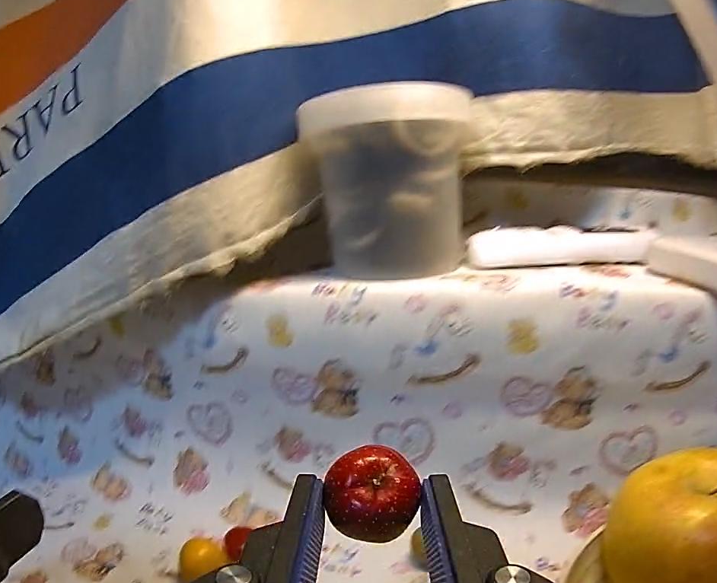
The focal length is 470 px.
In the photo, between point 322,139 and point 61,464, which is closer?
point 322,139

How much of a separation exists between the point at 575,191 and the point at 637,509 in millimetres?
238

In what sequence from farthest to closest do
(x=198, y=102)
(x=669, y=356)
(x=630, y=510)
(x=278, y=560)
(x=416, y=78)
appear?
(x=416, y=78)
(x=198, y=102)
(x=669, y=356)
(x=630, y=510)
(x=278, y=560)

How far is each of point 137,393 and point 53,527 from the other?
12.3cm

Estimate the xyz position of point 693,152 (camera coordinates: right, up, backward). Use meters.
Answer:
(0.241, 0.114, -0.270)

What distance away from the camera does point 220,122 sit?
0.238 m

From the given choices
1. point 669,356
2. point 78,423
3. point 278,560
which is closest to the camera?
point 278,560

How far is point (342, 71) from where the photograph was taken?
307mm

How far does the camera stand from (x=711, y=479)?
0.477ft

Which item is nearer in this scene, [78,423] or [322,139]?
[322,139]

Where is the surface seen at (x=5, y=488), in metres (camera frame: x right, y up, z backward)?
(-0.340, -0.168, -0.321)

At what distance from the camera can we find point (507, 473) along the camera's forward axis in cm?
24.4

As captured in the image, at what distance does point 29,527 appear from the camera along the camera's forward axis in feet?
0.333

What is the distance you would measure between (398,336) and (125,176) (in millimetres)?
182

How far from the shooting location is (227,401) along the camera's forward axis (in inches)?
11.37

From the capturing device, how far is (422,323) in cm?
24.1

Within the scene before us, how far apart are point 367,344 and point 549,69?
0.660 feet

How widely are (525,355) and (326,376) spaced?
0.111m

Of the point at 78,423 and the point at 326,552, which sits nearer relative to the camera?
the point at 326,552

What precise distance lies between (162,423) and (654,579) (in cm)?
31.7

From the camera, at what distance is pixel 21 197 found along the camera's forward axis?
26.5 centimetres

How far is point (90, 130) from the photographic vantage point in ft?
0.815

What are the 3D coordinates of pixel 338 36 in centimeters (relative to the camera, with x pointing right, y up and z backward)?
(-1.5, 18.5, -30.2)
